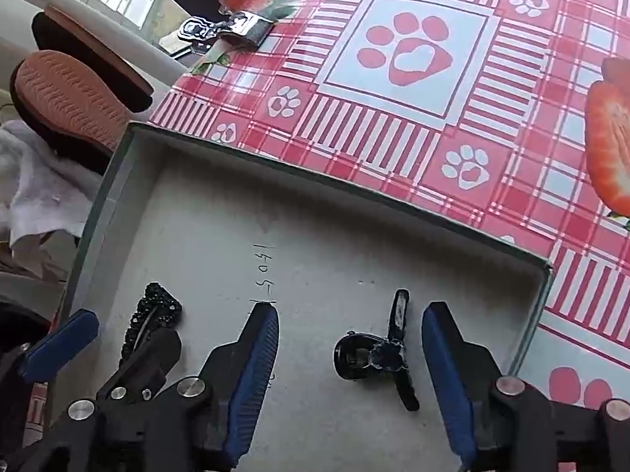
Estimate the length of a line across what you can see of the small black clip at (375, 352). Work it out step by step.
Real size ≈ 2.4 cm
Opposite edges: (333, 357), (404, 350)
Size in pixels = sqrt((404 - 333)^2 + (357 - 350)^2) = 71 px
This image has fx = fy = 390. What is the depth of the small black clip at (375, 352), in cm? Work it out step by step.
Depth = focal length * real size / size in pixels = 390 * 2.4 / 71 = 13.2 cm
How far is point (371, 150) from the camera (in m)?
0.168
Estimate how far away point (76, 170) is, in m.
0.403
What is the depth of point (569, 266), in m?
0.127
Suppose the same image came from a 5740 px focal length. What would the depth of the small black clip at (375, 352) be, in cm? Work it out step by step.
Depth = focal length * real size / size in pixels = 5740 * 2.4 / 71 = 194.0 cm
